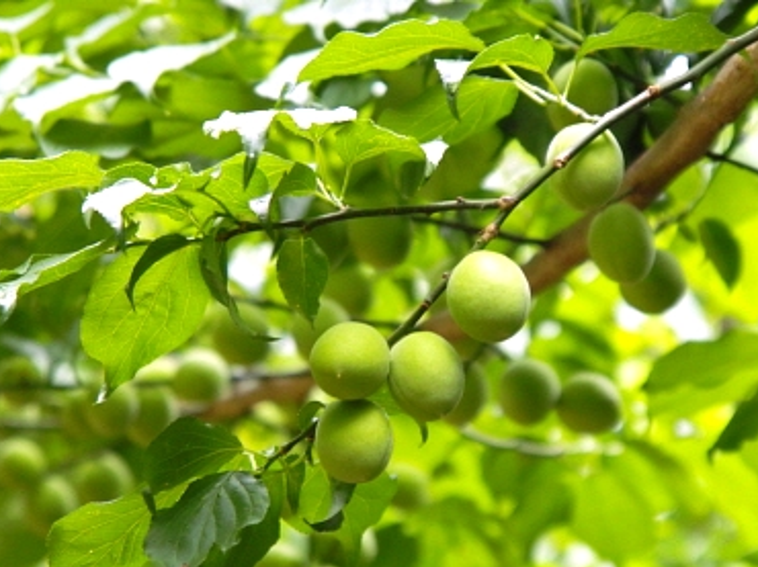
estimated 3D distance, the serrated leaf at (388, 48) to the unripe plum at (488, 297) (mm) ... 107
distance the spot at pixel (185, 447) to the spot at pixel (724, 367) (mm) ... 296
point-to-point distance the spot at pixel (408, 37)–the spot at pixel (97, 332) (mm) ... 162
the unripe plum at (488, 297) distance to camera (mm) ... 652
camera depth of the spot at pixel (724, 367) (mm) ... 861
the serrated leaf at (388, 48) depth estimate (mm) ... 687
